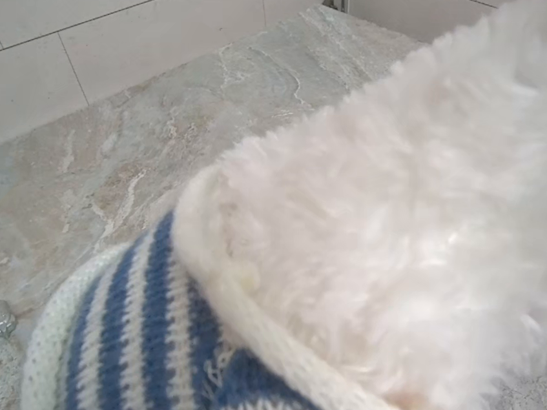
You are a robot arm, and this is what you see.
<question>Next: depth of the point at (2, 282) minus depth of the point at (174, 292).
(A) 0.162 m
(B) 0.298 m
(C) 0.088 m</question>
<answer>B</answer>
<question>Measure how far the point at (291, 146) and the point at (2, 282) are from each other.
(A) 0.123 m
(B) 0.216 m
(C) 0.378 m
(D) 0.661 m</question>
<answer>C</answer>
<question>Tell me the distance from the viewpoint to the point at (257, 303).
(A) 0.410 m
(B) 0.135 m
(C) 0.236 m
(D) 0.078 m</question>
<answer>D</answer>
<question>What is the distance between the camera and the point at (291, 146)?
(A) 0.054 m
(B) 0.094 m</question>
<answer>B</answer>
